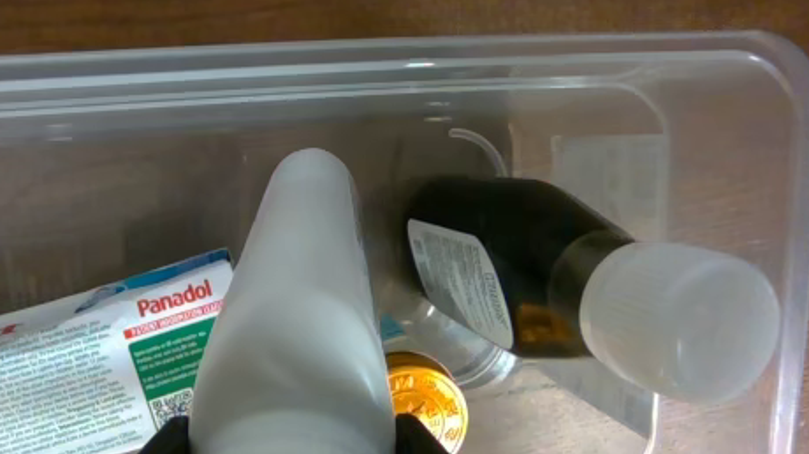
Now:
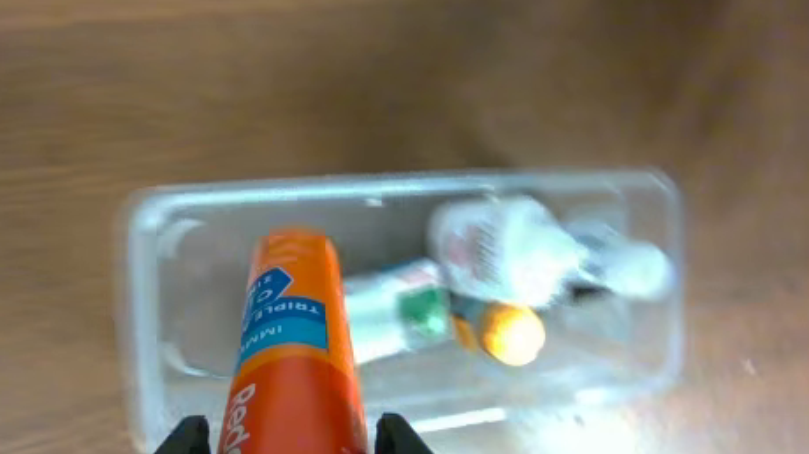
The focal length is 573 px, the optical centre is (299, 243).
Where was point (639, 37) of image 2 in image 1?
out of view
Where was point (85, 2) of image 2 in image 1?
out of view
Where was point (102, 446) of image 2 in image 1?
out of view
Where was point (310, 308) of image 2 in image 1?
moved
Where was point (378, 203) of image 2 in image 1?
[146, 137]
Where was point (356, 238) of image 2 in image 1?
[101, 209]
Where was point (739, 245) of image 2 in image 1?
out of view
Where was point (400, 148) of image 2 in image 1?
[188, 22]
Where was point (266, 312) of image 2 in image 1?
moved
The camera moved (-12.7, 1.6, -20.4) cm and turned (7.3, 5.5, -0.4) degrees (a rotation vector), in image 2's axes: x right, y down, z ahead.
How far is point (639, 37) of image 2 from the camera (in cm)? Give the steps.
Same point in image 1: out of view, so can't triangulate
Estimated depth ≈ 45.1 cm
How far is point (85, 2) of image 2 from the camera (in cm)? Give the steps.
Same point in image 1: out of view, so can't triangulate
Estimated depth ≈ 34.8 cm
